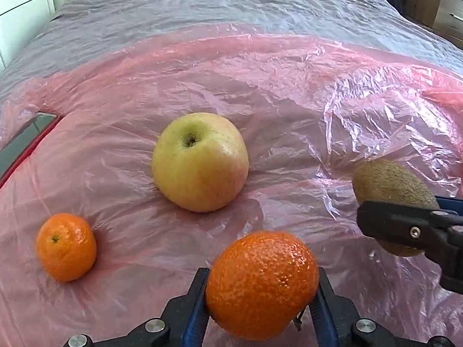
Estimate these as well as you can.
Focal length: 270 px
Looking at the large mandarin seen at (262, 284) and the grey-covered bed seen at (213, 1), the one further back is the grey-covered bed.
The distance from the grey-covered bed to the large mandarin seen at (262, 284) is 74.1 centimetres.
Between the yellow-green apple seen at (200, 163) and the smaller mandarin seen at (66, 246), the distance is 10.1 centimetres.
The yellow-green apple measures 6.5 centimetres across.
